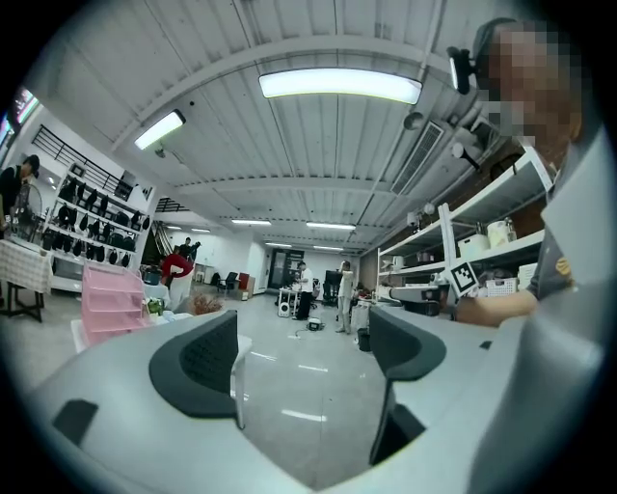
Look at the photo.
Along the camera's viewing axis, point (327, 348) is 216.4 centimetres out.
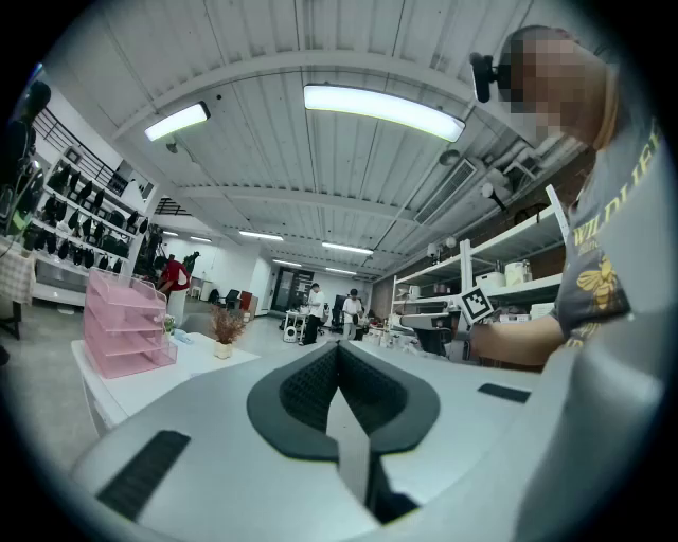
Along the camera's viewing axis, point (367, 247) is 435.6 centimetres out.
